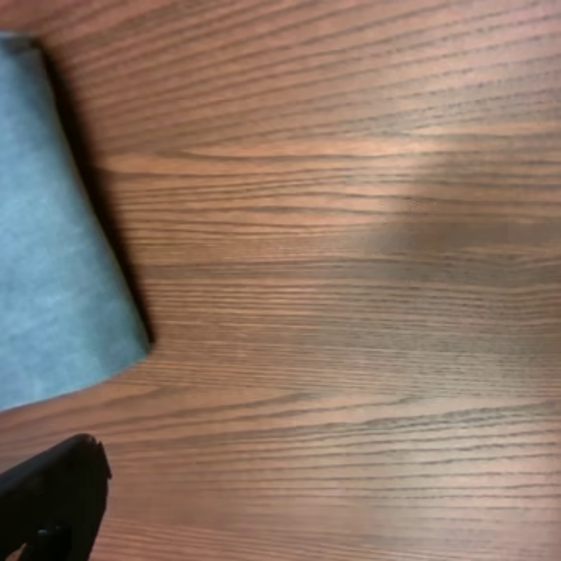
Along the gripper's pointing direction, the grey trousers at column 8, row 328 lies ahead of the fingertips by 216 mm.
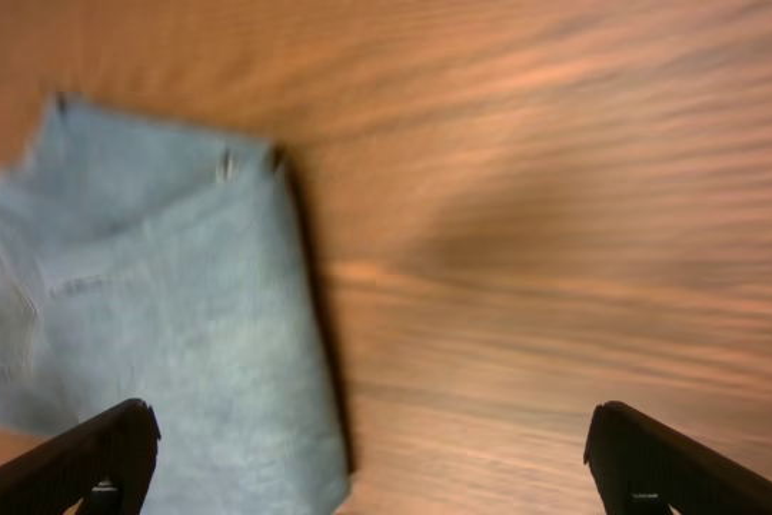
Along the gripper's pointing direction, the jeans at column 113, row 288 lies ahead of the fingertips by 224 mm.
